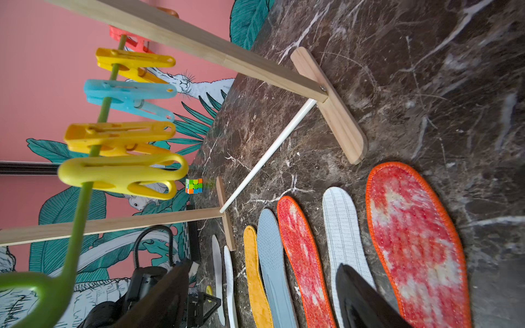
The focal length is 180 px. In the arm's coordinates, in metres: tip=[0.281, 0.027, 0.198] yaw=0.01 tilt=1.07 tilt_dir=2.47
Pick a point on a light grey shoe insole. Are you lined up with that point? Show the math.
Light grey shoe insole: at (270, 248)
Going straight down, the gripper lands at: (398, 232)
Gap right in the image ≈ -0.231 m
Gap up in the image ≈ -0.069 m
Image right, in the arm's axes = (cos(yaw), sin(yaw)) = (cos(0.01), sin(0.01)) = (1.000, 0.010)
Image up, in the arm's axes = (-sin(yaw), cos(yaw)) = (-0.010, 1.000)
Move = gap right × image right + gap up × image up = -0.231 × (1.000, 0.010) + (-0.069) × (-0.010, 1.000) = (-0.230, -0.071) m
New position = tip + move = (0.281, 0.027) + (-0.230, -0.071) = (0.051, -0.044) m
Distance to move = √((-0.230)² + (-0.071)²) = 0.241 m
Lined up (within 0.02 m)? 0.241 ≥ 0.02, so no
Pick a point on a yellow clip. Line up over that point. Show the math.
Yellow clip: at (132, 60)
Going straight down, the gripper lands at: (398, 232)
Gap right in the image ≈ -0.099 m
Gap up in the image ≈ 0.141 m
Image right, in the arm's axes = (cos(yaw), sin(yaw)) = (cos(0.01), sin(0.01)) = (1.000, 0.010)
Image up, in the arm's axes = (-sin(yaw), cos(yaw)) = (-0.010, 1.000)
Move = gap right × image right + gap up × image up = -0.099 × (1.000, 0.010) + 0.141 × (-0.010, 1.000) = (-0.100, 0.140) m
New position = tip + move = (0.281, 0.027) + (-0.100, 0.140) = (0.181, 0.167) m
Distance to move = √((-0.100)² + 0.140²) = 0.172 m
Lined up before the move (within 0.02 m)? 0.172 ≥ 0.02, so no
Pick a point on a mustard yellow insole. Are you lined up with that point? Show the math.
Mustard yellow insole: at (261, 312)
Going straight down, the gripper lands at: (398, 232)
Gap right in the image ≈ -0.271 m
Gap up in the image ≈ -0.203 m
Image right, in the arm's axes = (cos(yaw), sin(yaw)) = (cos(0.01), sin(0.01)) = (1.000, 0.010)
Image up, in the arm's axes = (-sin(yaw), cos(yaw)) = (-0.010, 1.000)
Move = gap right × image right + gap up × image up = -0.271 × (1.000, 0.010) + (-0.203) × (-0.010, 1.000) = (-0.269, -0.206) m
New position = tip + move = (0.281, 0.027) + (-0.269, -0.206) = (0.012, -0.179) m
Distance to move = √((-0.269)² + (-0.206)²) = 0.339 m
Lined up (within 0.02 m)? 0.339 ≥ 0.02, so no
